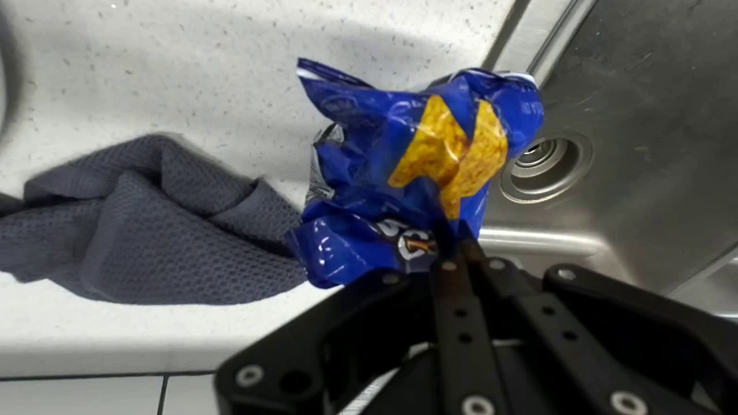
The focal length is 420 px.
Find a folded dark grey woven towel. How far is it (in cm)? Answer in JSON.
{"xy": [155, 230], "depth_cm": 24.7}
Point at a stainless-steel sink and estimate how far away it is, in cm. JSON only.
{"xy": [663, 143], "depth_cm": 47.5}
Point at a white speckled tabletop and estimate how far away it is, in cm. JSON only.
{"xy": [202, 75], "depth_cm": 23.0}
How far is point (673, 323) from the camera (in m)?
0.10
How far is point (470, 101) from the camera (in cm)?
14.1
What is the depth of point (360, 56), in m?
0.23
